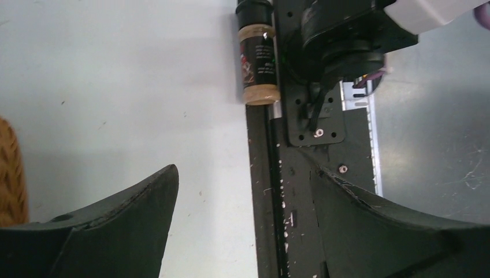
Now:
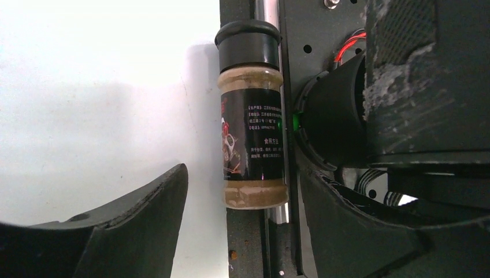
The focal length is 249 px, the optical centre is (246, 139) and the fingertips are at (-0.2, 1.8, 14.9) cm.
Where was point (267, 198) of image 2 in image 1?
[267, 94]
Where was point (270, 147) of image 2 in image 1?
[268, 68]
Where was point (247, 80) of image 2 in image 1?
[254, 32]
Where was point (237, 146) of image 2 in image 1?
[251, 68]
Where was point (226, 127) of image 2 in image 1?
[244, 58]
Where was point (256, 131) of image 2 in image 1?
[260, 59]
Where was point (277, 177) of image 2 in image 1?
[272, 83]
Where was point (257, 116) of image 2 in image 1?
[260, 51]
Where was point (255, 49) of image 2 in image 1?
[258, 14]
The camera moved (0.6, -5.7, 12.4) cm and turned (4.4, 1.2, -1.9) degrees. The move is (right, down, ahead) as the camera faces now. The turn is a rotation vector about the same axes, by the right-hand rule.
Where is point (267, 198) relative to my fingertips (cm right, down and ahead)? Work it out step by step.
Match in image 1: (267, 94)
Lens distortion: small
Without the rotation = (267, 94) rotated by (-4.4, -1.2, 1.9) degrees = (263, 114)
Disparity in y = 114 - 198 = -84 px
Pixels from centre = 114 - 139 = -25 px
Depth = (focal length * move down - pixels from centre * move ahead) / disparity = (249 * (-5.7) - (-25) * 12.4) / (-84) = (-1419.3 - (-310)) / (-84) = -1109.3 / (-84) = 13.2 cm
Right of the camera = (x - centre x) * depth / focal length = (267 - 246) * 13.2 / 249 = 1.1 cm
Down from the camera = (y - centre y) * depth / focal length = (198 - 139) * 13.2 / 249 = 3.1 cm
Offset = (right, down, depth) - fingertips = (1.1, 3.1, 13.2) - (-0.2, 1.8, 14.9) = (1.3, 1.3, -1.7) cm
Between the fingers? yes
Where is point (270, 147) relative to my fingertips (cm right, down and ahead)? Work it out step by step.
Match in image 1: (268, 68)
Lens distortion: small
Without the rotation = (268, 68) rotated by (-4.4, -1.2, 1.9) degrees = (264, 89)
Disparity in y = 89 - 147 = -58 px
Pixels from centre = 89 - 139 = -50 px
Depth = (focal length * move down - pixels from centre * move ahead) / disparity = (249 * (-5.7) - (-50) * 12.4) / (-58) = (-1419.3 - (-620)) / (-58) = -799.3 / (-58) = 13.8 cm
Right of the camera = (x - centre x) * depth / focal length = (270 - 246) * 13.8 / 249 = 1.3 cm
Down from the camera = (y - centre y) * depth / focal length = (147 - 139) * 13.8 / 249 = 0.4 cm
Offset = (right, down, depth) - fingertips = (1.3, 0.4, 13.8) - (-0.2, 1.8, 14.9) = (1.5, -1.4, -1.1) cm
Between the fingers? maybe
